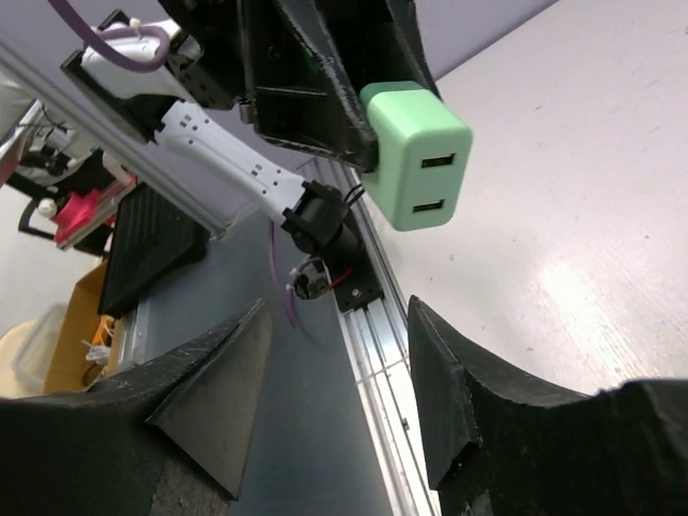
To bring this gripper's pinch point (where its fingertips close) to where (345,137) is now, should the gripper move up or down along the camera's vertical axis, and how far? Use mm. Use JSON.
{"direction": "up", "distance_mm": 64}

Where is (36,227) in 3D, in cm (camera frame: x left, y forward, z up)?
(112.0, 147.8, 10.2)

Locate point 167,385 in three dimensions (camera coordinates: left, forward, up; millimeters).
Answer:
(33, 75, -23)

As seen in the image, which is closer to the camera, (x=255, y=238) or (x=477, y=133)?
(x=477, y=133)

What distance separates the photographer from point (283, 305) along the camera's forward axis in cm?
69.3

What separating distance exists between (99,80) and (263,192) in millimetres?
214

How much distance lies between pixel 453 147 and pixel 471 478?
0.333 feet

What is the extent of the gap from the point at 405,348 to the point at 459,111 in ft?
1.431

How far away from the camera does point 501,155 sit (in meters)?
0.635

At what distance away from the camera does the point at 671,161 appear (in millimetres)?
496

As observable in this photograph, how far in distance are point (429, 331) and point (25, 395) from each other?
4.618 feet

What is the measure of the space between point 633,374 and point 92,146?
38.27 inches

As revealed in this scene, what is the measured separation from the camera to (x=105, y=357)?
3.821ft

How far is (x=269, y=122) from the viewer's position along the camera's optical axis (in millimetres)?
204

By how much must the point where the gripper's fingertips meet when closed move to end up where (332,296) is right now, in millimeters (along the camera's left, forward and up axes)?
(25, 501, -43)

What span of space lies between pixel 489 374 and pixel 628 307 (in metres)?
0.441

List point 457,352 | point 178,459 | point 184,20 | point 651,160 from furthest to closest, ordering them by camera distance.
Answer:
point 651,160, point 184,20, point 457,352, point 178,459

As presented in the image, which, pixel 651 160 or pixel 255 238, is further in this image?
pixel 255 238

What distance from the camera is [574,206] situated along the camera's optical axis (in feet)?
1.735

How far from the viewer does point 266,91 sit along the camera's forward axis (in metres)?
0.197

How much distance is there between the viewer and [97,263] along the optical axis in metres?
1.433

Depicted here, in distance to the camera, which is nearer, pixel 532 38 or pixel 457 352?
pixel 457 352

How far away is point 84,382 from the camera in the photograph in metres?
1.167

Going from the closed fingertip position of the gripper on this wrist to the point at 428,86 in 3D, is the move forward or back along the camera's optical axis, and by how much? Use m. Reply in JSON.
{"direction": "forward", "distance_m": 0.025}

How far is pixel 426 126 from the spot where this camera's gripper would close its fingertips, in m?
0.068

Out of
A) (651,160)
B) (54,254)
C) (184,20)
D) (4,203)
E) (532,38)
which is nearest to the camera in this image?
(184,20)

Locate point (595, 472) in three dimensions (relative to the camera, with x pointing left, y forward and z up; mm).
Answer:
(-22, 38, -19)
